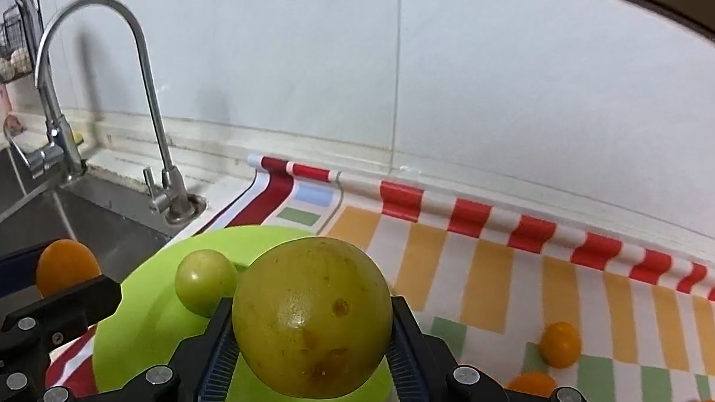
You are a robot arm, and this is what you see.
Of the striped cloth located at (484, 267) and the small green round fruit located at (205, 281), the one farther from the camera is the striped cloth.
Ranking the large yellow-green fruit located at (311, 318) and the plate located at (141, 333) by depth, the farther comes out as the plate.
